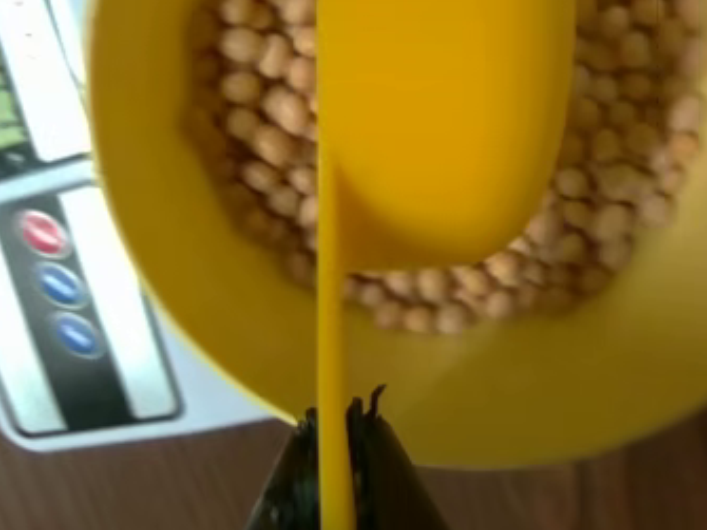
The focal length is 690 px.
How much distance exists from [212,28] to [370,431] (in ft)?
0.280

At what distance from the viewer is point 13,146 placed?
172mm

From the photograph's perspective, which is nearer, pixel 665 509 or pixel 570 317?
pixel 570 317

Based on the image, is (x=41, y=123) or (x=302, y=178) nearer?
(x=302, y=178)

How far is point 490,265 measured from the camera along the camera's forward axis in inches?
5.64

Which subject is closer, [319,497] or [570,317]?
[319,497]

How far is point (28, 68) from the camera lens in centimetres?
16.5

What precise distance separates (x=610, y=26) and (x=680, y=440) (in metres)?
0.128

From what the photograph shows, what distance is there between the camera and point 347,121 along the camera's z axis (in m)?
0.091

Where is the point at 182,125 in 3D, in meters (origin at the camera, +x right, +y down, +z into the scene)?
(-0.033, -0.027, 0.131)

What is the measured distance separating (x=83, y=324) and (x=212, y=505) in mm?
77

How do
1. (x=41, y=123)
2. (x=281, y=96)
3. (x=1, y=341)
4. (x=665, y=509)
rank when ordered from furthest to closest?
(x=665, y=509)
(x=1, y=341)
(x=41, y=123)
(x=281, y=96)

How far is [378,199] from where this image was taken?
0.094 m

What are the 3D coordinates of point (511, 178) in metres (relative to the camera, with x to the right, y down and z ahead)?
(0.022, -0.012, 0.097)

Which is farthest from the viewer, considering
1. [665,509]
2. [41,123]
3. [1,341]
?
[665,509]

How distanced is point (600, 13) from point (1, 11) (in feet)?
0.460

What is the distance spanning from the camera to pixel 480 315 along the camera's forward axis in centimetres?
14.8

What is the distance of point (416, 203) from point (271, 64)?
2.10 inches

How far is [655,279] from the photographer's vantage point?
140mm

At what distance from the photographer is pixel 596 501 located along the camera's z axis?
0.214 metres

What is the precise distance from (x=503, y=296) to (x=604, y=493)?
102 mm

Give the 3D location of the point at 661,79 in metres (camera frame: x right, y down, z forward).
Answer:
(0.064, -0.039, 0.143)

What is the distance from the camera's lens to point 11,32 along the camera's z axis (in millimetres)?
163
